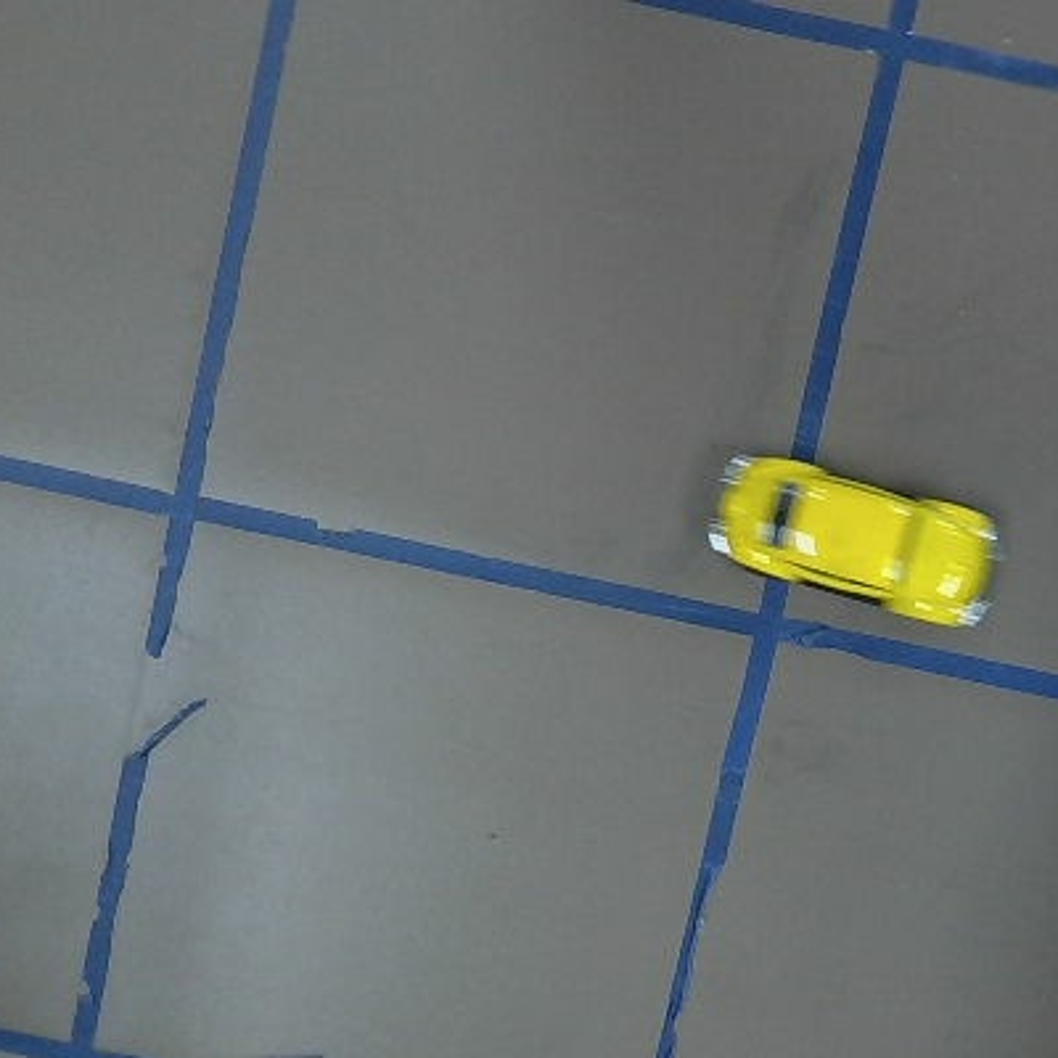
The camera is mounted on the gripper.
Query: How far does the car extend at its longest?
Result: 4.4 inches.
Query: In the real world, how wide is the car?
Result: 1.7 inches.
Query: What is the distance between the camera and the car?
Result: 19.3 inches.
